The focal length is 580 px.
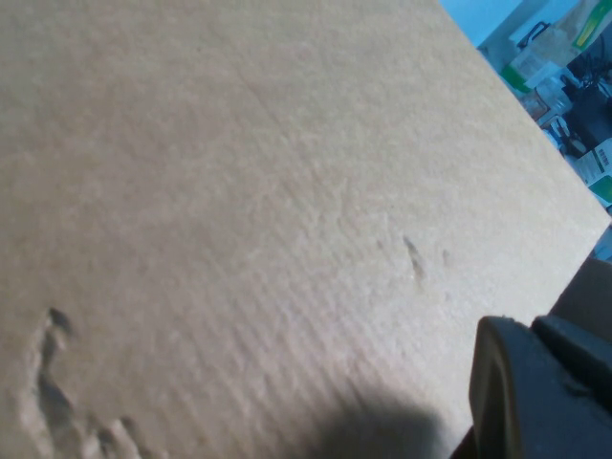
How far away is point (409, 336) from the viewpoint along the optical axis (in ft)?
0.37

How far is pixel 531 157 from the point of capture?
19.7cm

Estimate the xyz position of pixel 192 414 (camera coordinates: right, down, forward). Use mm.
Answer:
(-14, 24, 77)

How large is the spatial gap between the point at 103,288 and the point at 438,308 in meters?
0.07

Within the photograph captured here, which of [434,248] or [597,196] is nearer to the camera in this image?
[434,248]

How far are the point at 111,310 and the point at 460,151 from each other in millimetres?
121

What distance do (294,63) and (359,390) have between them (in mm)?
82

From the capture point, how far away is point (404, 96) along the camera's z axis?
0.17 m

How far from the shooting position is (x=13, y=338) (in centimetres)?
7.0

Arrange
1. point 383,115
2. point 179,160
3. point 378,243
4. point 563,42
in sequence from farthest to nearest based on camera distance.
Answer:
point 563,42
point 383,115
point 378,243
point 179,160

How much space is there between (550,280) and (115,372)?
0.13 metres

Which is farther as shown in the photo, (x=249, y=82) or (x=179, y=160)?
(x=249, y=82)

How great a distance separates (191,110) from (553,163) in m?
0.14

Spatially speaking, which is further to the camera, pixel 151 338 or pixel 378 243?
pixel 378 243

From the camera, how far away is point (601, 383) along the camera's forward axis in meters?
0.08

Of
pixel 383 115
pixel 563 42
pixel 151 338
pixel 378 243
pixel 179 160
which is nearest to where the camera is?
pixel 151 338

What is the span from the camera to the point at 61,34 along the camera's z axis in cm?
10.2

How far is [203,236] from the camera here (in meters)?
0.10

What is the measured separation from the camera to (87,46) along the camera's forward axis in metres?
0.10

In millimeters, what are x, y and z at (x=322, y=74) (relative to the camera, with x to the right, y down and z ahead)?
(5, -41, 147)

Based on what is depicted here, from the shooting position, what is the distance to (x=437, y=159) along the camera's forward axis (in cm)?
15.9

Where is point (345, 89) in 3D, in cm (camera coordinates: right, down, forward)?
(1.1, -3.8, 15.0)

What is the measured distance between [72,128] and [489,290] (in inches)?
3.84
